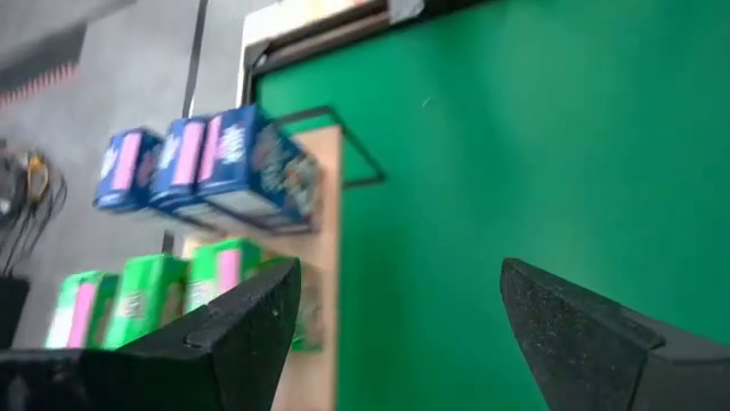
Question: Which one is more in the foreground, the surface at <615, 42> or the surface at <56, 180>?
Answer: The surface at <615, 42>

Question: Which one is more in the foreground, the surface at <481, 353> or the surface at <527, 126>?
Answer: The surface at <481, 353>

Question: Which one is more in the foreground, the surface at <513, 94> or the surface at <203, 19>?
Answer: The surface at <513, 94>

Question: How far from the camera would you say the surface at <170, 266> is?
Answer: 27.2 cm

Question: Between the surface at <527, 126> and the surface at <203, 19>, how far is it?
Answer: 245.7 cm

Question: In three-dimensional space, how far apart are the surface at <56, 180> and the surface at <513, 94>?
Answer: 277.6 cm

